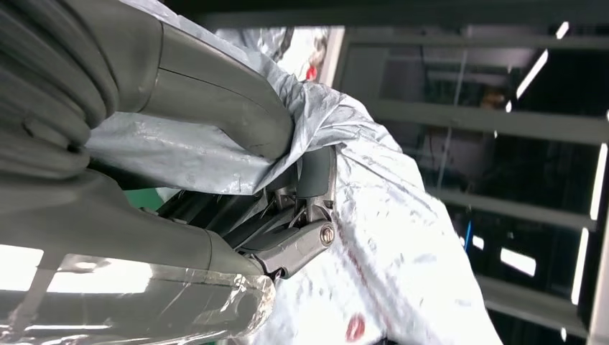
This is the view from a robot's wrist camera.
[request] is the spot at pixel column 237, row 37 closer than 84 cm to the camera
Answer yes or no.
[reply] yes
